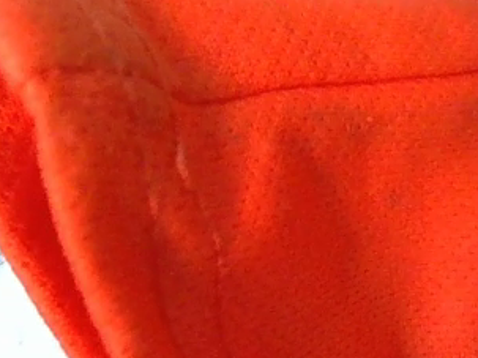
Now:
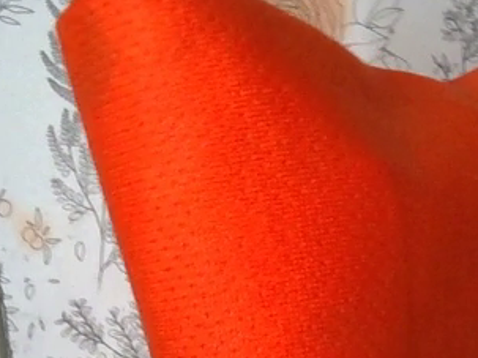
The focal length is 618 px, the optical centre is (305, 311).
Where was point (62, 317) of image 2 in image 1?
out of view
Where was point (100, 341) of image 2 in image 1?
out of view
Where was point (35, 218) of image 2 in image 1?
out of view
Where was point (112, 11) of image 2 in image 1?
moved
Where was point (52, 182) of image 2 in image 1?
out of view
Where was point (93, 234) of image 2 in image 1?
out of view
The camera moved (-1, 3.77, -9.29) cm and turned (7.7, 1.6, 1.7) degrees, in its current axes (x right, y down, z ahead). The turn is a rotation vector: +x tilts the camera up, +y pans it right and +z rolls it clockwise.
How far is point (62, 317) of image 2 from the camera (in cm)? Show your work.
Match in image 1: out of view, so can't triangulate
Estimated depth ≈ 22.1 cm
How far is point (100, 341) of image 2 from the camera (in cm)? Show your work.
Match in image 1: out of view, so can't triangulate
Estimated depth ≈ 22.2 cm
